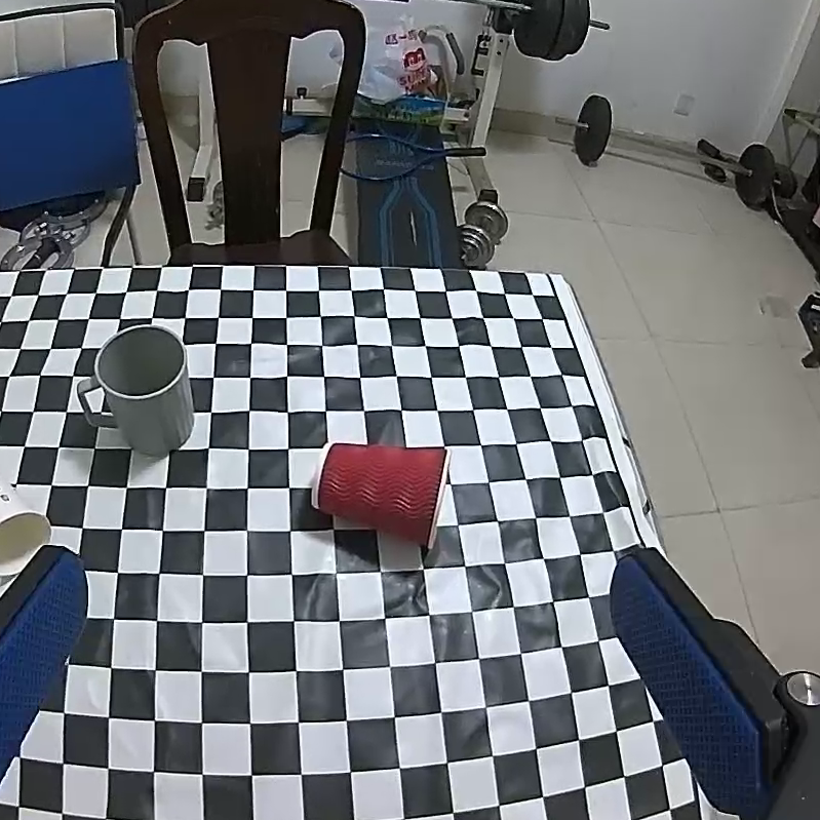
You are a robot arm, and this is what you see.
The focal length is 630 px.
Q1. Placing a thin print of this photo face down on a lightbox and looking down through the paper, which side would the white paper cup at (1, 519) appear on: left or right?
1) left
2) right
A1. 2) right

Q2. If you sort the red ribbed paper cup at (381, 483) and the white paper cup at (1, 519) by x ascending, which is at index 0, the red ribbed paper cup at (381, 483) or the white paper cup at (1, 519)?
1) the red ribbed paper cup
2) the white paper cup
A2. 2) the white paper cup

